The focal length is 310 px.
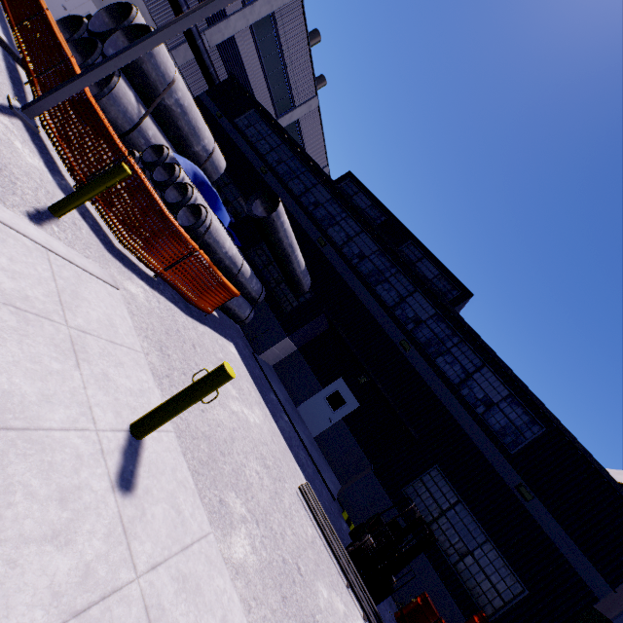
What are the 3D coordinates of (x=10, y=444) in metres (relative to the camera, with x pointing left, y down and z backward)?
(2.07, 0.91, -2.14)

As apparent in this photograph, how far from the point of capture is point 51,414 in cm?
256

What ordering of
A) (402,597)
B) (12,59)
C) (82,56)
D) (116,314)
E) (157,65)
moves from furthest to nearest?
(82,56) → (157,65) → (402,597) → (12,59) → (116,314)

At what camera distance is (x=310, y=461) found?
10.7 m

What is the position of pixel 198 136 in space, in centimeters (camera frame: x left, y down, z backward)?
(485, -748, -1333)

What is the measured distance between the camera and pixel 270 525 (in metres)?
5.24

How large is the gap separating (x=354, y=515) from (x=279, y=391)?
5131mm

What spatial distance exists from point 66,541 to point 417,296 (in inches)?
507

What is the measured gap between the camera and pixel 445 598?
9445 millimetres

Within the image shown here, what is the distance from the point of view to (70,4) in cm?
1678

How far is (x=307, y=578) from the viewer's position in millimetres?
5297

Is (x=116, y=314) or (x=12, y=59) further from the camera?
(x=12, y=59)

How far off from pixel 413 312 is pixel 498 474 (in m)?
6.29

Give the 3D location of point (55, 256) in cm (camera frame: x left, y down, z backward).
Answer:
(327, -70, -398)

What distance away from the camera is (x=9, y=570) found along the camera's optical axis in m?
1.74

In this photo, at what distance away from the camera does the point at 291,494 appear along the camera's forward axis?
7.06 metres

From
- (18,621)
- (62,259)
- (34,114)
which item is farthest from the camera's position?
(34,114)

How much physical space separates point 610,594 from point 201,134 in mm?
21945

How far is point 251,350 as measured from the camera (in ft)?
43.2

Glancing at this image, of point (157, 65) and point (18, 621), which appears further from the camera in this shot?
point (157, 65)

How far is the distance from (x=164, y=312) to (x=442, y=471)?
33.3 ft

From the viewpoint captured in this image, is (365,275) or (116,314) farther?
(365,275)

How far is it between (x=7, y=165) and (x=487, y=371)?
1382 cm
